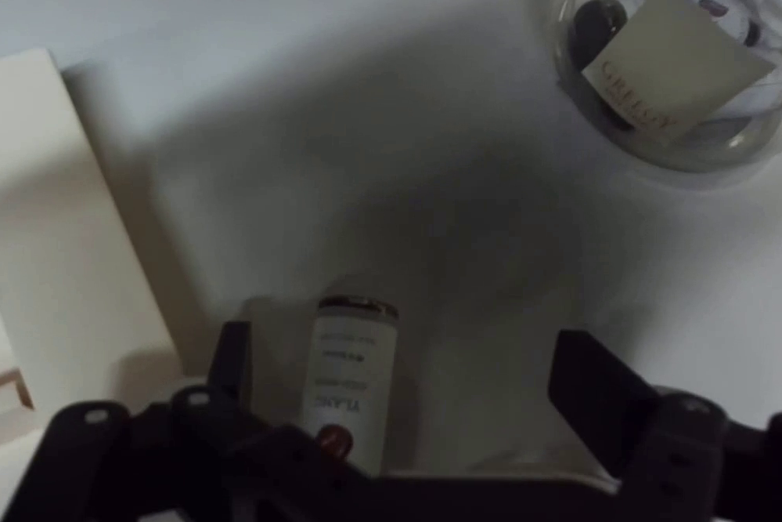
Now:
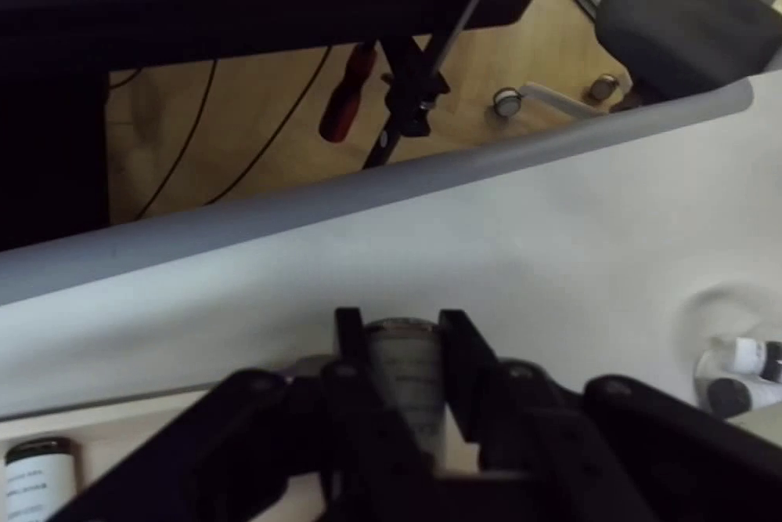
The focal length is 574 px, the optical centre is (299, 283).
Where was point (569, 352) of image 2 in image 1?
[338, 23]
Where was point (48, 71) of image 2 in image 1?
out of view
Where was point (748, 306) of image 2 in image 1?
out of view
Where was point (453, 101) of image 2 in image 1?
out of view
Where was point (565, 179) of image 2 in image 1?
out of view
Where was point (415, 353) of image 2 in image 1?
moved
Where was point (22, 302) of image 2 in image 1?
out of view
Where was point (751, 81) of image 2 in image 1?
out of view
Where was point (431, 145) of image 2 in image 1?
out of view
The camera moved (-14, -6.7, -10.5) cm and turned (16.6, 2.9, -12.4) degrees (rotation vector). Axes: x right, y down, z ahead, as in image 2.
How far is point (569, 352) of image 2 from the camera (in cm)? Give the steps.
In image 1: (338, 23)
Lens distortion: small
Corrected for the turn = (338, 23) rotated by (-16.6, -2.9, 12.4) degrees = (340, 214)
Parallax in x = 340 - 569 = -229 px
Pixels from centre = 340 - 299 = 41 px
Depth = (focal length * move right - pixels from centre * move ahead) / parallax = (574 * (-14) - 41 * (-10.5)) / (-229) = (-8036 - (-430.5)) / (-229) = -7605.5 / (-229) = 33.2 cm
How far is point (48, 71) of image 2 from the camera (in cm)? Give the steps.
In image 1: out of view, so can't triangulate
Estimated depth ≈ 27.9 cm
